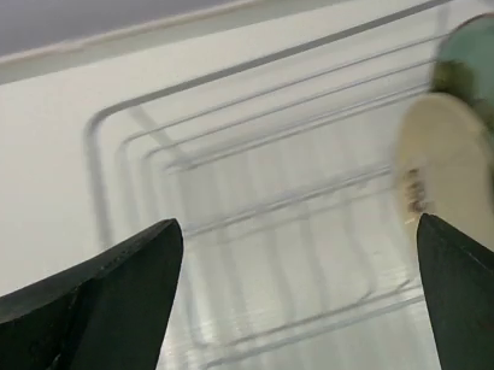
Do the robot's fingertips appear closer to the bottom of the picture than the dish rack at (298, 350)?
no
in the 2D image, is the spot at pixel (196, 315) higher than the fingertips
no
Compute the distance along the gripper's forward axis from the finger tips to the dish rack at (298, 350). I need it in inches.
2.1 inches
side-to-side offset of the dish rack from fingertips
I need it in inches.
0.3 inches to the left
